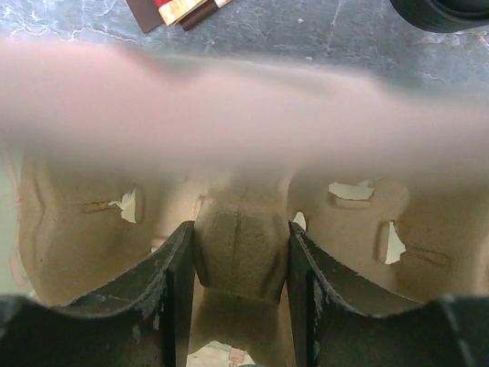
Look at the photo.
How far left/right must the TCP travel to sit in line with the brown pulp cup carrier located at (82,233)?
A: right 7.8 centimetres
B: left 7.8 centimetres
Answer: B
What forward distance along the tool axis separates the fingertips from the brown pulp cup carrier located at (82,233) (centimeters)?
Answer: 1.3 centimetres.
